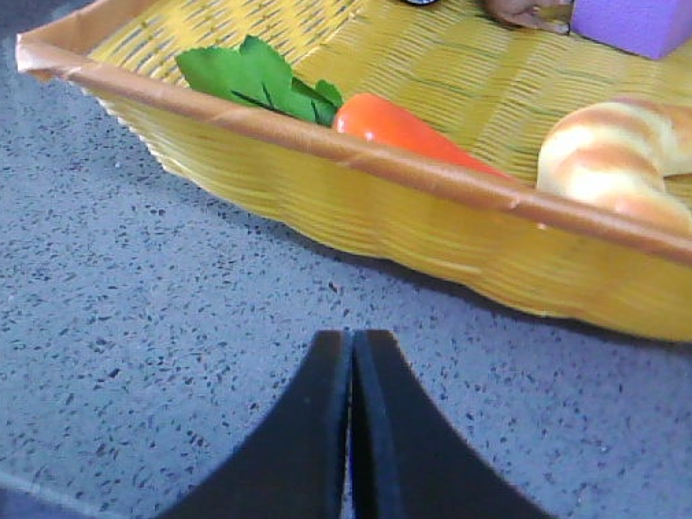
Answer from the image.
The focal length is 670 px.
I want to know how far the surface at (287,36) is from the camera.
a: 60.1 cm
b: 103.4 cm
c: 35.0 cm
c
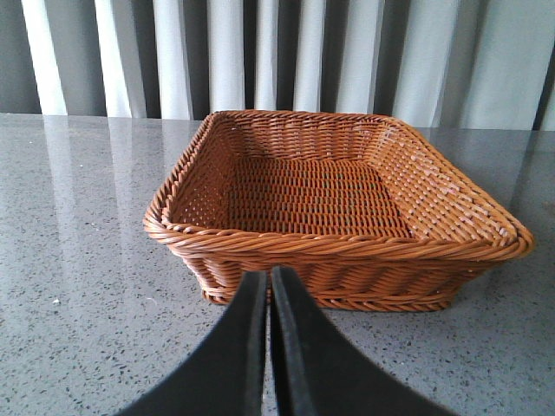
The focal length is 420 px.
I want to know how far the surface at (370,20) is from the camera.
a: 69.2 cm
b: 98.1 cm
a
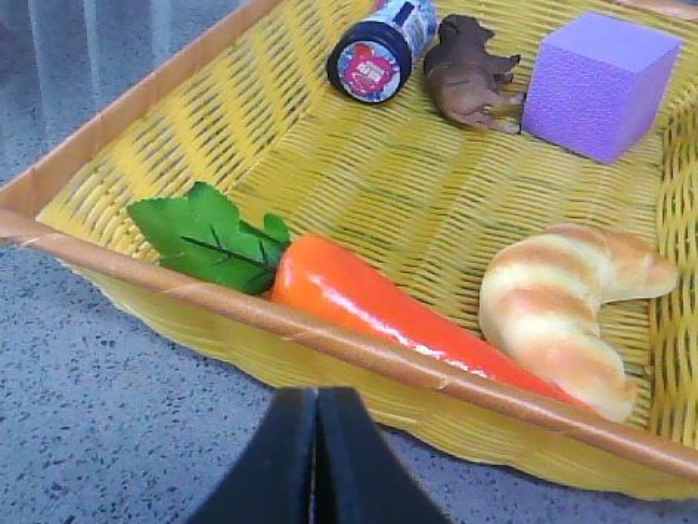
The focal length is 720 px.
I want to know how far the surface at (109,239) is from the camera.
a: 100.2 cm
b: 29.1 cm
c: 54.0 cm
b
